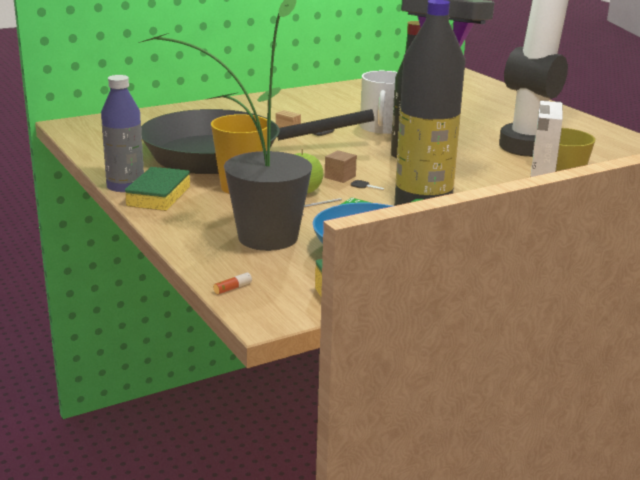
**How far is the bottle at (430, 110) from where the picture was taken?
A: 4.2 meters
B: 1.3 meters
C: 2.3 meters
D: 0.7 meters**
B: 1.3 meters

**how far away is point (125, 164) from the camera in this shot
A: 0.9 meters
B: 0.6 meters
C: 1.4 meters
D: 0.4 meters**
C: 1.4 meters

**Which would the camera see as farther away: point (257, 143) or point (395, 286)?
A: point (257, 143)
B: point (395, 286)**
A: point (257, 143)

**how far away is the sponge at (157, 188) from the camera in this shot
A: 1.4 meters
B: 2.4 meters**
A: 1.4 meters

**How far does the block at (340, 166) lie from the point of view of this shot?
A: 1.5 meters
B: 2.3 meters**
A: 1.5 meters

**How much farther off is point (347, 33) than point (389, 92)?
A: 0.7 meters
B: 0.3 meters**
B: 0.3 meters

